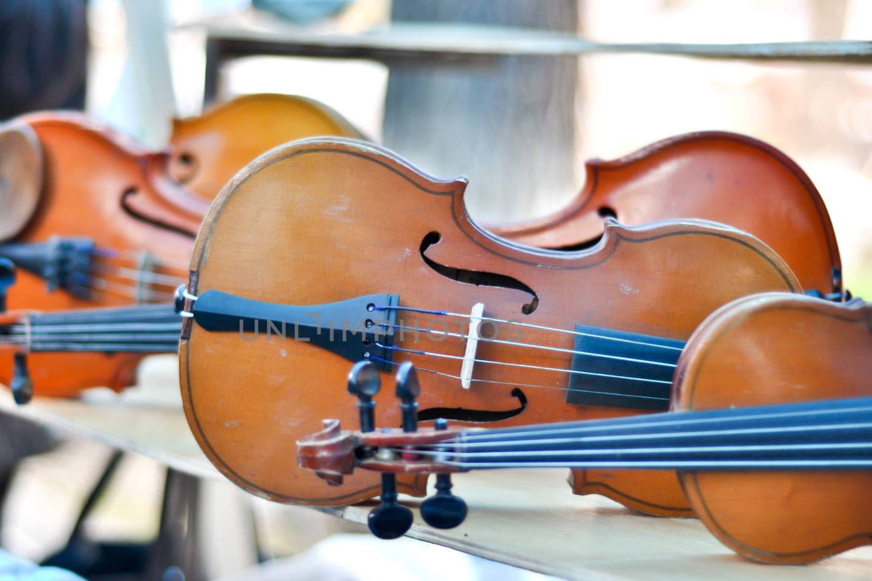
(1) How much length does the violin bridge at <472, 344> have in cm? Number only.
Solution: 4.5
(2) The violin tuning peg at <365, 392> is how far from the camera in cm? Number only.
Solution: 60.8
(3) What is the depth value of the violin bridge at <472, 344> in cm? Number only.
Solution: 66.2
